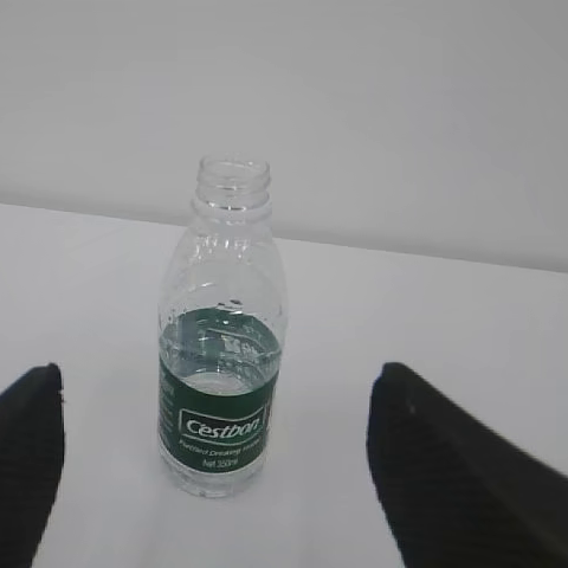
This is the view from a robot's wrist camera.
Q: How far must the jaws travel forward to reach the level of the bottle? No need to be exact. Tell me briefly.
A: Looks like 11 centimeters.
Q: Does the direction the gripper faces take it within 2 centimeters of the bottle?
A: nope
